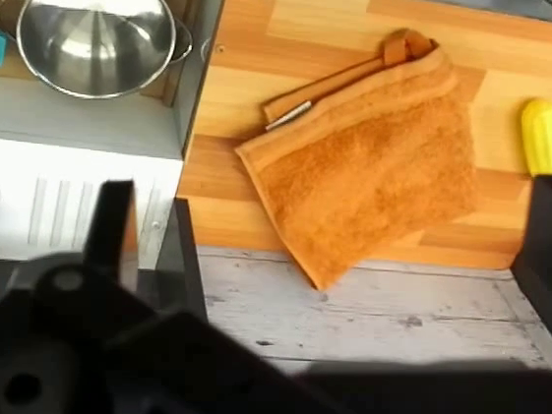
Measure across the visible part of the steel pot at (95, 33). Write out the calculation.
Physical span ≈ 12.5 cm
Edge pixels: (15, 32), (177, 32)
Apparent span = 177 − 15 = 162 px
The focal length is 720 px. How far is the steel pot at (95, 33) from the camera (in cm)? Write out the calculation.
Depth = focal length × physical span / apparent span = 720 × 12.5 / 162 = 55.6 cm
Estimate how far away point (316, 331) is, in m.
0.573
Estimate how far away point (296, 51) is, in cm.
53.9
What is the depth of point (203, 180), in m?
0.588
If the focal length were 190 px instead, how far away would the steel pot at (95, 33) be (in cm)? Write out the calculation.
Depth = focal length × physical span / apparent span = 190 × 12.5 / 162 = 14.7 cm
